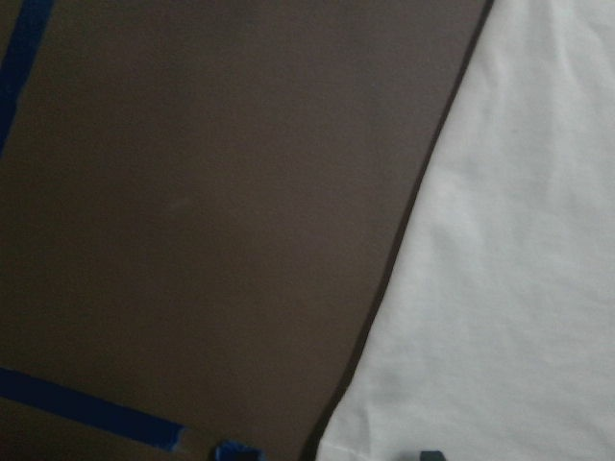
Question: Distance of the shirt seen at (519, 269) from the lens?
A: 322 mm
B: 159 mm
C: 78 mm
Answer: B

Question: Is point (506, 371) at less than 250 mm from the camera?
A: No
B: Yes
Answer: B

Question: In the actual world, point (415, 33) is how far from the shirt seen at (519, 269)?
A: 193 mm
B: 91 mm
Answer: B

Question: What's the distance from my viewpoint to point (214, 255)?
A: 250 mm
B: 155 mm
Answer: B

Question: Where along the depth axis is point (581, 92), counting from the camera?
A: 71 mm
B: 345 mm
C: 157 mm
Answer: C

